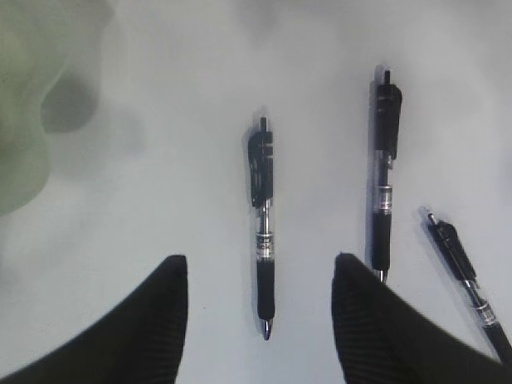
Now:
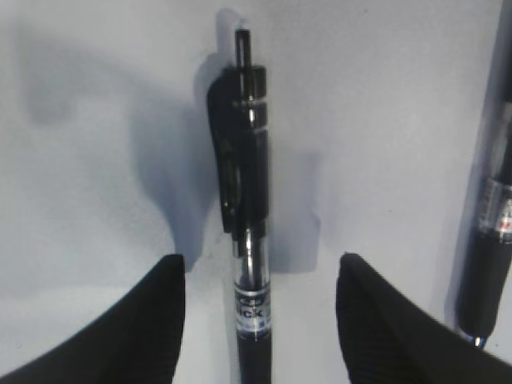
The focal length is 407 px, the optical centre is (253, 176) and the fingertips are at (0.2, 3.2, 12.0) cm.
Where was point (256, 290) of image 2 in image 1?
[266, 234]
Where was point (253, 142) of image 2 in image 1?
[267, 162]
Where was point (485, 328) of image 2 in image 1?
[385, 266]
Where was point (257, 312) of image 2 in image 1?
[267, 246]
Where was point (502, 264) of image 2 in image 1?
[386, 226]
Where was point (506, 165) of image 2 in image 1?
[380, 178]
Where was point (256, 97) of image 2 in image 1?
[268, 143]
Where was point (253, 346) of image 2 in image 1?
[265, 266]
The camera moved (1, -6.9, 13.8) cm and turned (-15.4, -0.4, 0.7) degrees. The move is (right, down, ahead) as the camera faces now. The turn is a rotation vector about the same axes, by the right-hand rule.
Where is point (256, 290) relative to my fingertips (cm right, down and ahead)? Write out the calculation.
Match in image 1: (266, 234)
Lens distortion: small
With the camera's turn undone = (266, 234) rotated by (15.4, 0.4, -0.7) degrees = (269, 124)
Shift in y = 124 - 290 = -166 px
Pixels from centre = 124 - 176 = -52 px
Depth = (focal length × move down - pixels from centre × move ahead) / shift = (407 × (-6.9) - (-52) × 13.8) / (-166) = (-2808.3 - (-717.6)) / (-166) = -2090.7 / (-166) = 12.6 cm
Right of the camera = (x - centre x) × depth / focal length = (256 - 253) × 12.6 / 407 = 0.1 cm
Down from the camera = (y - centre y) × depth / focal length = (290 - 176) × 12.6 / 407 = 3.5 cm
From the fingertips = (right, down, depth) - fingertips = (0.1, 3.5, 12.6) - (0.2, 3.2, 12.0) = (-0.1, 0.3, 0.6) cm
Would the fingertips close on that exact spot? yes
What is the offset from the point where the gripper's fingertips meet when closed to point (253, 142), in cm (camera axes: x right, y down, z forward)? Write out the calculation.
Match in image 1: (267, 162)
Lens distortion: small
With the camera's turn undone = (267, 162) rotated by (15.4, 0.4, -0.7) degrees = (270, 48)
Shift in y = 48 - 142 = -94 px
Pixels from centre = 48 - 176 = -128 px
Depth = (focal length × move down - pixels from centre × move ahead) / shift = (407 × (-6.9) - (-128) × 13.8) / (-94) = (-2808.3 - (-1766.4)) / (-94) = -1041.9 / (-94) = 11.1 cm
Right of the camera = (x - centre x) × depth / focal length = (253 - 253) × 11.1 / 407 = 0.0 cm
Down from the camera = (y - centre y) × depth / focal length = (142 - 176) × 11.1 / 407 = -0.9 cm
From the fingertips = (right, down, depth) - fingertips = (0.0, -0.9, 11.1) - (0.2, 3.2, 12.0) = (-0.2, -4.1, -0.9) cm
Would the fingertips close on that exact spot? no
